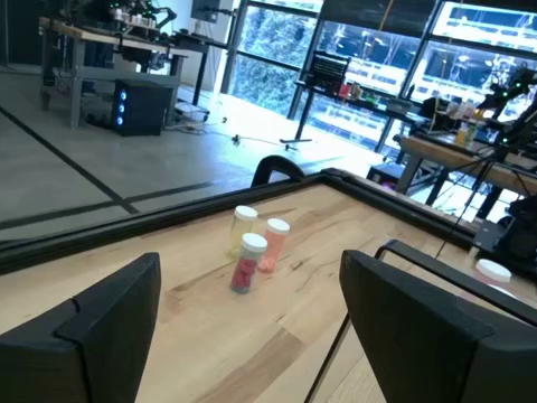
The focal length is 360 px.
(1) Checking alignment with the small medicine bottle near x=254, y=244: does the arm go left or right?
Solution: Right
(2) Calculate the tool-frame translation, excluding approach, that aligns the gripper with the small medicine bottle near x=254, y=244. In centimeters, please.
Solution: Right by 2.7 centimetres, down by 10.8 centimetres
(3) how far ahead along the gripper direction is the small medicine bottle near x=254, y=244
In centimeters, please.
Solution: 23.4 centimetres
